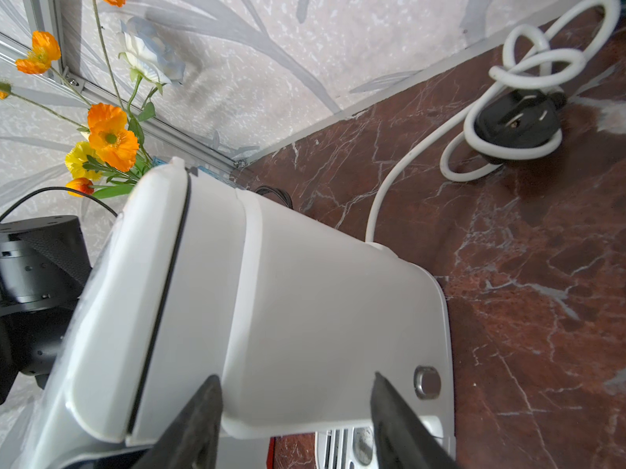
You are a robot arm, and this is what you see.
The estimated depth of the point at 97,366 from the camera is 0.068 metres.
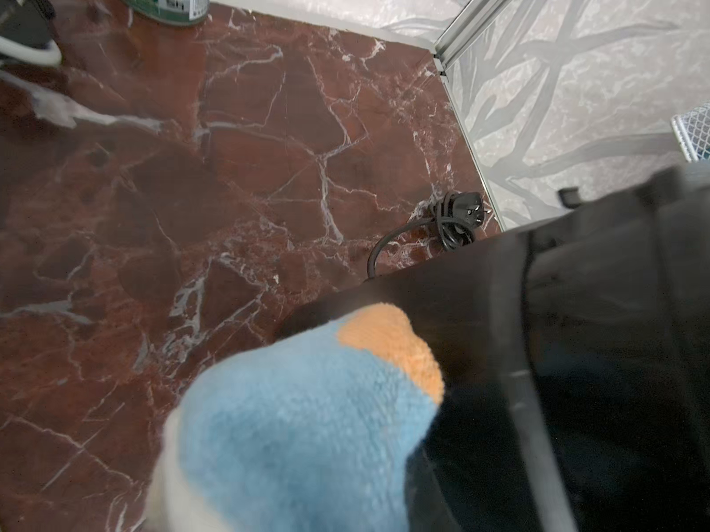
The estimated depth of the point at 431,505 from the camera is 0.061 metres.
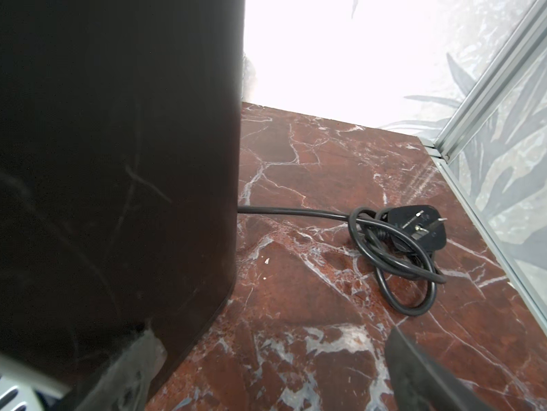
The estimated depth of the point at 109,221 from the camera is 0.068 metres.
